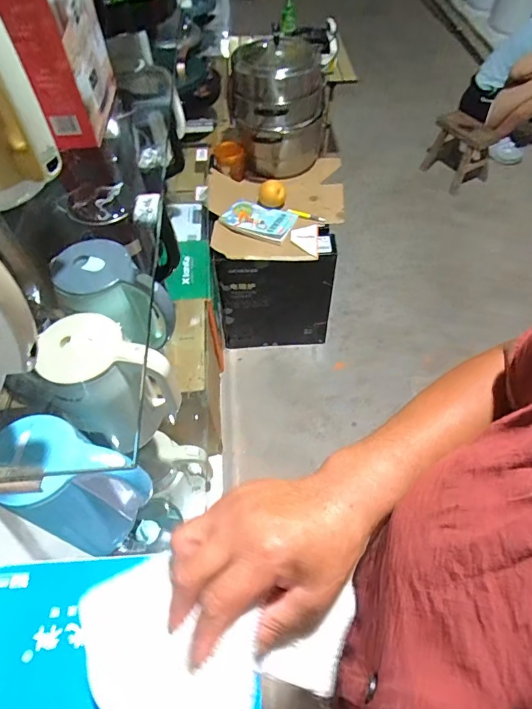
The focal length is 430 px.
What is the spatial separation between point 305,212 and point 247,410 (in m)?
0.678

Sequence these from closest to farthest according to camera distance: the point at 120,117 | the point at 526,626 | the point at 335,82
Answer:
1. the point at 526,626
2. the point at 120,117
3. the point at 335,82

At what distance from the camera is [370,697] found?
22.8cm

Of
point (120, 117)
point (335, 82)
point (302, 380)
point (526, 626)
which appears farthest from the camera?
point (335, 82)

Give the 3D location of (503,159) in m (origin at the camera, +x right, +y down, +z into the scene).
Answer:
(1.080, -0.888, 1.976)

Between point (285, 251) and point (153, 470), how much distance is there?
0.725 meters

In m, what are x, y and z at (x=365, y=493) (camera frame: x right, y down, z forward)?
(0.065, 0.091, 0.285)

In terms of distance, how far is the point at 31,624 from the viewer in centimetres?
29.0

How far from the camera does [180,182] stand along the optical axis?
1357 mm

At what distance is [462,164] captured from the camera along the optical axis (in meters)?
1.951

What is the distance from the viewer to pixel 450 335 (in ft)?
5.302

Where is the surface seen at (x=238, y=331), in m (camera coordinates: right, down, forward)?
(-0.097, -0.082, 1.556)

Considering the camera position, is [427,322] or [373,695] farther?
[427,322]

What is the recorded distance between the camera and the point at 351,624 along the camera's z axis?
0.973ft

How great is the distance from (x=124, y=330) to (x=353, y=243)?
1.439m

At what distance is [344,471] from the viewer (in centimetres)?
29.9

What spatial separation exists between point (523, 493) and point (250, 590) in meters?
0.149

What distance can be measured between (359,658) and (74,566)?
0.663 ft

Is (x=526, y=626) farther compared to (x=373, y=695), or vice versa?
(x=373, y=695)

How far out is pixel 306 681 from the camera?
27.2cm

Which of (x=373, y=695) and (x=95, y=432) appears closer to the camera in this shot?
(x=373, y=695)

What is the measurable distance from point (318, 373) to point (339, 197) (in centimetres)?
59.9

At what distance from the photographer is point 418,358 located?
4.963 feet
